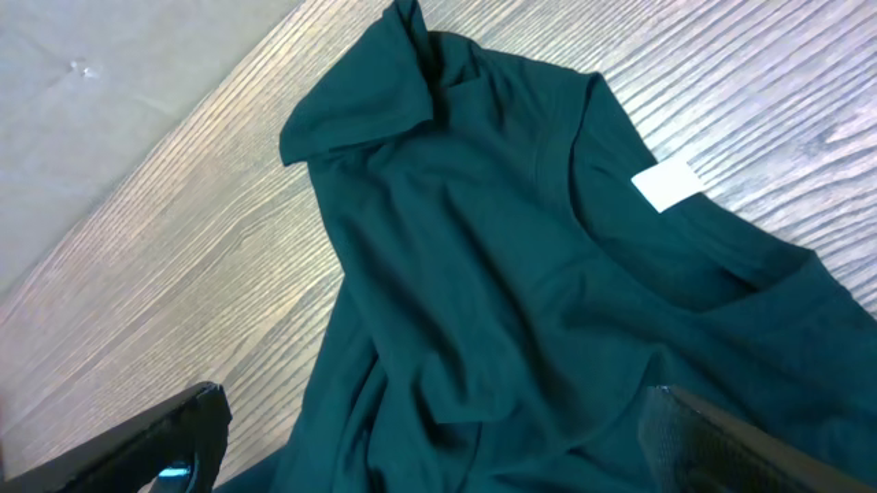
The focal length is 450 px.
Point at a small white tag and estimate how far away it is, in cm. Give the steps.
Pixel: (666, 185)
Edge pixels: (658, 163), (677, 202)
Span in pixels = sqrt((677 - 658)^2 + (202 - 163)^2) = 43 px
Actual span: about 2.9 cm
Distance from the camera = focal length * actual span / span in pixels = 450 * 2.9 / 43 = 30.3 cm
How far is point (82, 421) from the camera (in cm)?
47.5
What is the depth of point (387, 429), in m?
0.32
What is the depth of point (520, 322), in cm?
31.0
